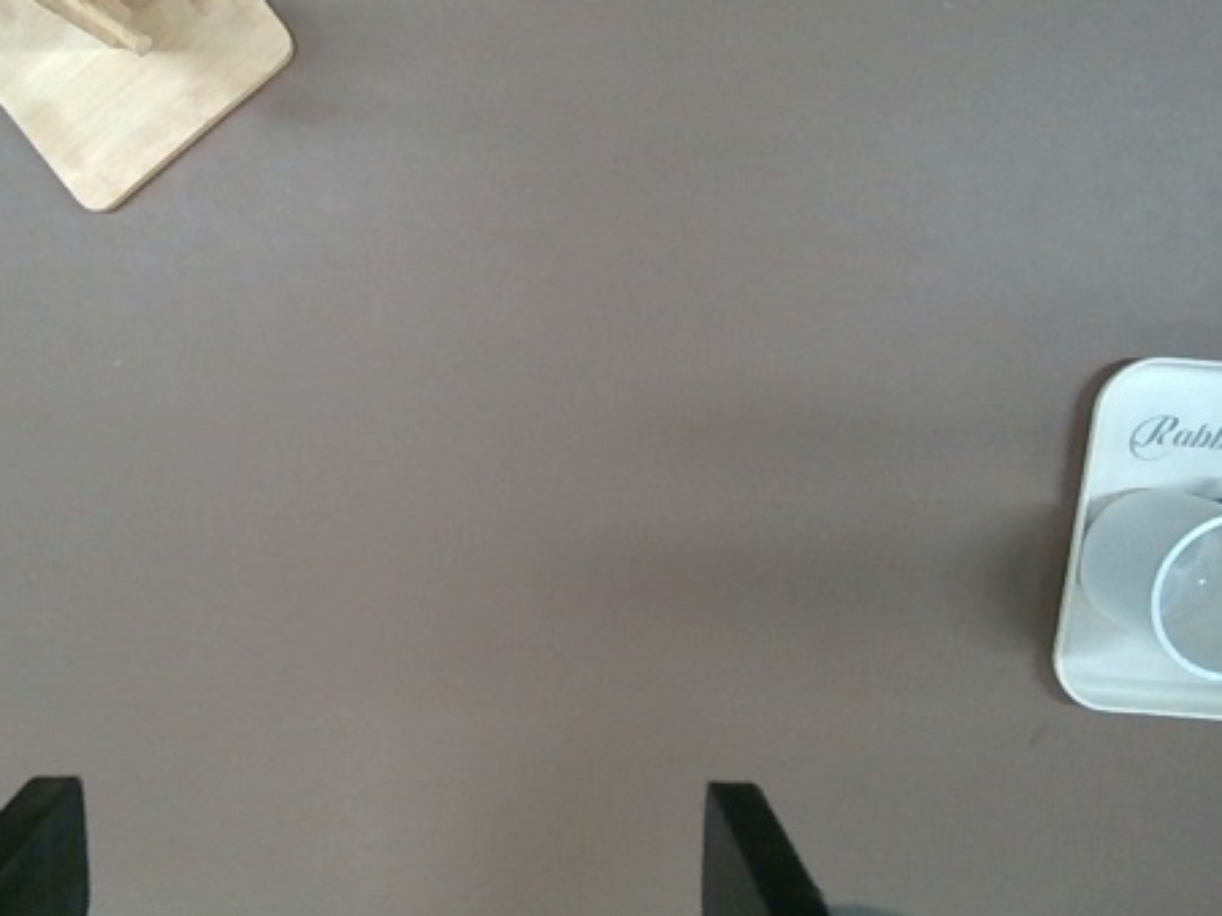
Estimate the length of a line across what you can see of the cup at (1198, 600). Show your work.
Physical span ≈ 9.9 cm
Edges: (1198, 497), (1198, 676)
Span in the image = 676 - 497 = 179 px
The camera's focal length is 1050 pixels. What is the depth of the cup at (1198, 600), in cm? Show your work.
Distance from the camera = focal length · physical span / span in the image = 1050 · 9.9 / 179 = 58.1 cm
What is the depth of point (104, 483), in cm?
66.3
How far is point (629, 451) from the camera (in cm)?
64.8
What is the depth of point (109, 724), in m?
0.687
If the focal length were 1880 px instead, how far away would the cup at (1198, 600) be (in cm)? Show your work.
Distance from the camera = focal length · physical span / span in the image = 1880 · 9.9 / 179 = 104.0 cm
